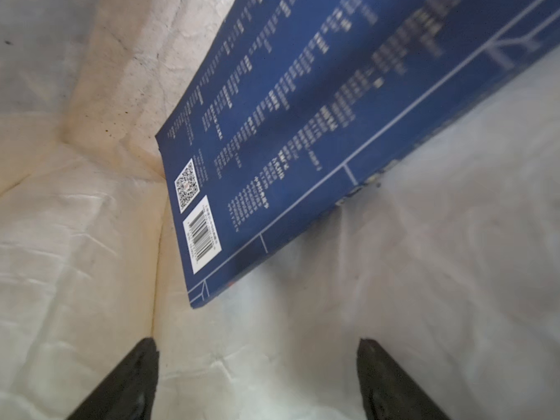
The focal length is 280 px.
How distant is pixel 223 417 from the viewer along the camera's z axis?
0.431 feet

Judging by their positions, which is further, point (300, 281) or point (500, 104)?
point (300, 281)

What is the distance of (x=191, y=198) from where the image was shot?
0.528ft

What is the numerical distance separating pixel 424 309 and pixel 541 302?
0.028 metres

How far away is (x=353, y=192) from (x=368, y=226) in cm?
1.5

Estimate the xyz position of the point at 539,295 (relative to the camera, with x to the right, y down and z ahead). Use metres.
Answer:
(0.068, 0.021, 0.080)

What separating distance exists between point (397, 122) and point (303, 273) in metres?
0.071

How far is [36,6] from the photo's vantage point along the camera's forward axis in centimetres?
11.9

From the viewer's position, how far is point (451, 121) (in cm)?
8.6

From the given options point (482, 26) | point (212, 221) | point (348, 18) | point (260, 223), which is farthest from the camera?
point (212, 221)

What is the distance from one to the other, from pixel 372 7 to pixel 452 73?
3.7cm

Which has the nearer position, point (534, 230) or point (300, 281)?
point (534, 230)

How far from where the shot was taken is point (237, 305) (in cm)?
15.3

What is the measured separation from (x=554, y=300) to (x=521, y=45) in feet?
0.203

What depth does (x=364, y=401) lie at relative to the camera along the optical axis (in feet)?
0.321

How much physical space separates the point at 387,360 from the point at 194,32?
0.194 m

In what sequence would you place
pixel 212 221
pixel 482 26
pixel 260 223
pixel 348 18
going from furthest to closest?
1. pixel 212 221
2. pixel 260 223
3. pixel 348 18
4. pixel 482 26

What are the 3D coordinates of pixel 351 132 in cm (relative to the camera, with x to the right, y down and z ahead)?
(2.5, -2.6, 10.2)

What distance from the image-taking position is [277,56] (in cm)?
12.5

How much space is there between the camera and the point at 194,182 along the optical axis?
0.528 feet

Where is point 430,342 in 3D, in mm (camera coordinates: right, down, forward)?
(47, 39, 93)

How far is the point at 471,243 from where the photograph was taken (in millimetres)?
89

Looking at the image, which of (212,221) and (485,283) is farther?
(212,221)
